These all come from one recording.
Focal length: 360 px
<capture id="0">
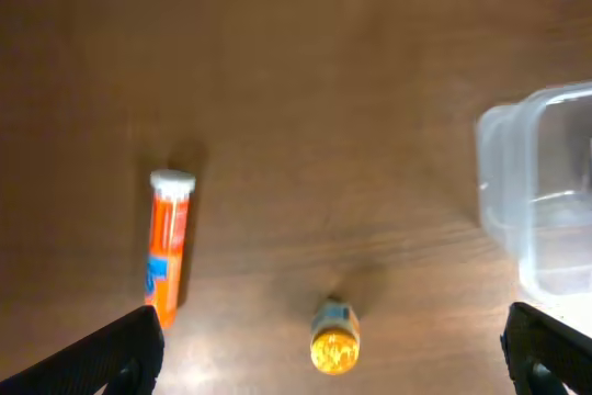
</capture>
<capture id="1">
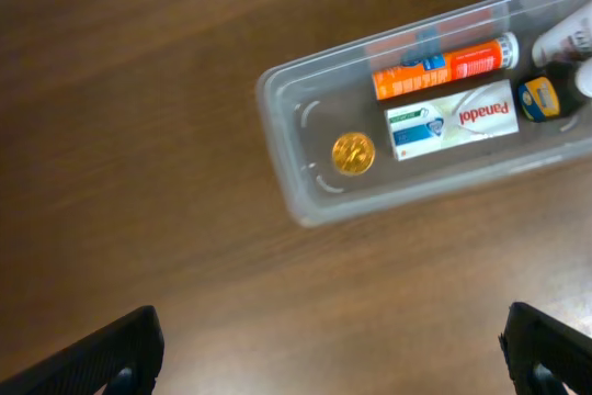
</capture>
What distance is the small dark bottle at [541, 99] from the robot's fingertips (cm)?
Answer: 31.8 centimeters.
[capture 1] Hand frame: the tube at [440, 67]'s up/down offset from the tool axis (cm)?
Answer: 3.5 centimeters up.
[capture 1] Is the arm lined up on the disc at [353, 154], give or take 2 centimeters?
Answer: No.
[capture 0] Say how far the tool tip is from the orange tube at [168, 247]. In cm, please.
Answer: 25.0 centimeters.
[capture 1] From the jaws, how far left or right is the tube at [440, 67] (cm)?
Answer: 10.0 centimeters right.
